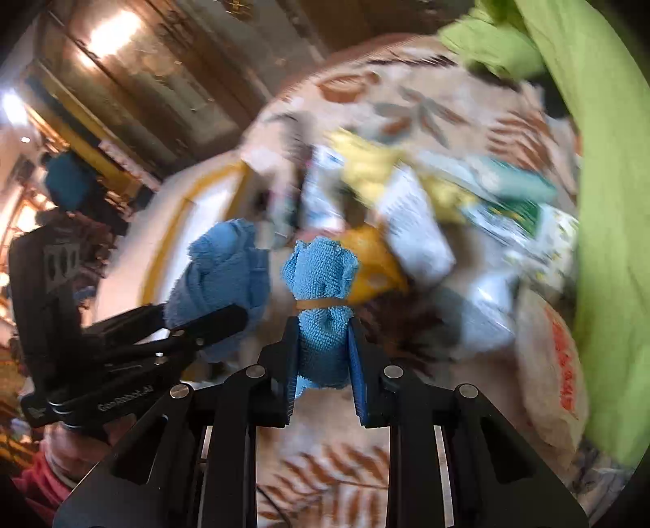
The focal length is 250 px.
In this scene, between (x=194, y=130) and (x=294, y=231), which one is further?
(x=194, y=130)

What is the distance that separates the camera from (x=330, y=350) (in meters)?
0.106

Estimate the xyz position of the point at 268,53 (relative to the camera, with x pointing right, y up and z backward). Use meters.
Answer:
(-0.256, 1.002, -0.845)

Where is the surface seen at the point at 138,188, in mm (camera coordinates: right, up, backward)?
(-1973, 836, -2067)

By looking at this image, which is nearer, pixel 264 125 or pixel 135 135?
pixel 264 125

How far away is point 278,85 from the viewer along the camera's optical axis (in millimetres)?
1024

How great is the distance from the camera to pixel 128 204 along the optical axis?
2.216m

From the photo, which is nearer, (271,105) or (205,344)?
(205,344)

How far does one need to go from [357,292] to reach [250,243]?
0.090 meters

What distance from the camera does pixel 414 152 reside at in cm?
24.8

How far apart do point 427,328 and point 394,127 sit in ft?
0.790

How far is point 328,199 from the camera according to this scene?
8.39 inches

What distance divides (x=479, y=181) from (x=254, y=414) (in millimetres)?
206

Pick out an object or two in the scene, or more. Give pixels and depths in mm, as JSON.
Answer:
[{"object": "blanket", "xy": [378, 98], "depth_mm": 320}, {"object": "banded cloth", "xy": [323, 309], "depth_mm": 113}]

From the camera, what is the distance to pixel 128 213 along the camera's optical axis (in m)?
2.302

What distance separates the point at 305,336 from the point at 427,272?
0.381 ft

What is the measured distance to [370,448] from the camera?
15.3 cm

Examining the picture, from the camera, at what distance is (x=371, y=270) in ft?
0.613
